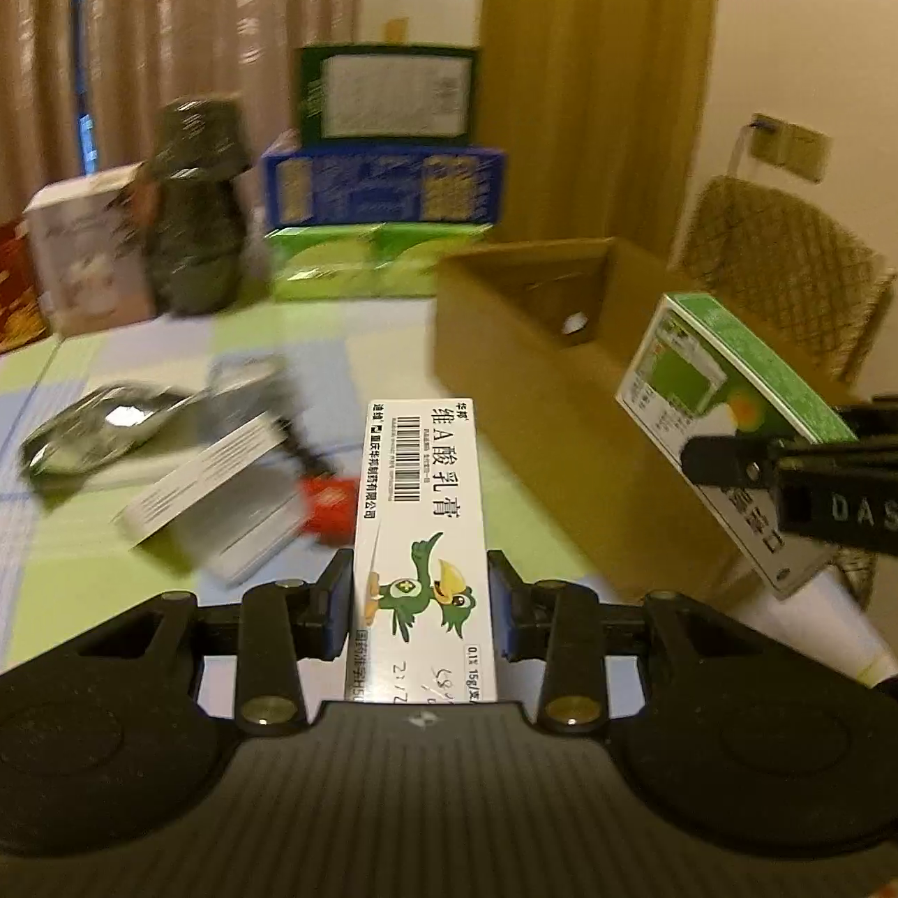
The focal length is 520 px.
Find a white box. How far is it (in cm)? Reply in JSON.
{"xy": [423, 644], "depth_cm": 12.6}
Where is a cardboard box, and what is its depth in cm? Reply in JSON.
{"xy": [597, 483], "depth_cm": 30.3}
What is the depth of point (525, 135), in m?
0.732
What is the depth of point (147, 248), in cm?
51.5
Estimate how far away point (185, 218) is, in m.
0.500
